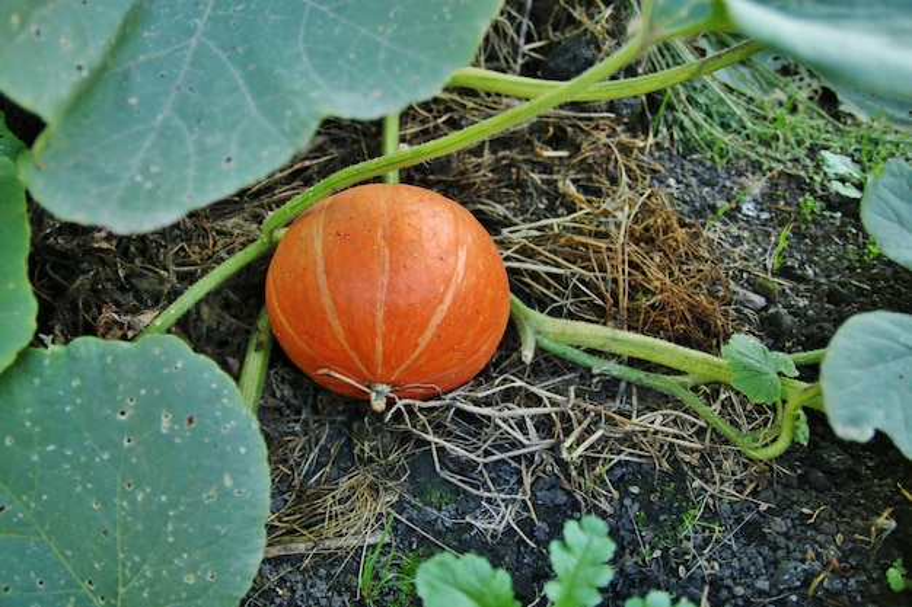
How far are the small green leaf located at [756, 369] and the orange pumpkin located at [386, 294] from each other? Answer in centimeters. No need to be exact. 31 cm
Estimate the distance from the camera to the spot at [480, 328]. Answer in centimeters. No need to be exact. 113 cm
Does the spot at [181, 462] fall at a range of less than 140 cm from the camera? Yes or no? yes
